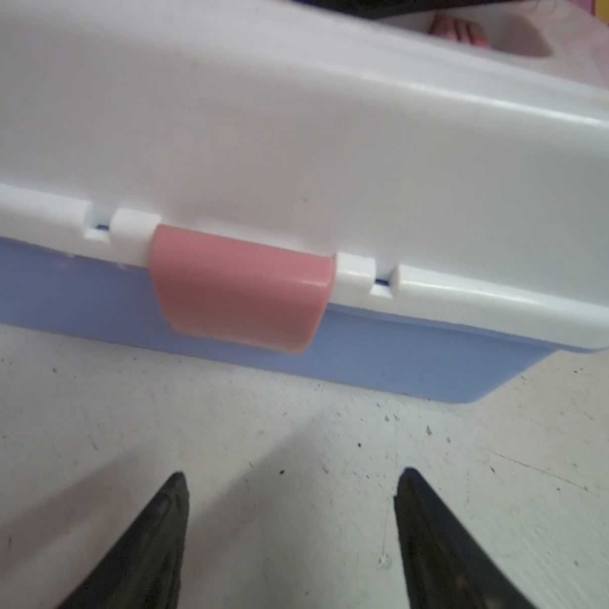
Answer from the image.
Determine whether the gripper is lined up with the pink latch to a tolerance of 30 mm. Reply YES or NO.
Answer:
NO
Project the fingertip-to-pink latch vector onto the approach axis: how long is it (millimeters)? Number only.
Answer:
17
